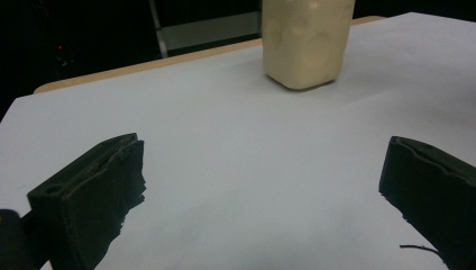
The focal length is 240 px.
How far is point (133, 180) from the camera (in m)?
0.08
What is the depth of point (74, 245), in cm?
5.7
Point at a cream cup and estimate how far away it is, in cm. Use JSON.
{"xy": [305, 43], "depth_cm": 26.0}
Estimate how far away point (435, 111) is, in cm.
25.0
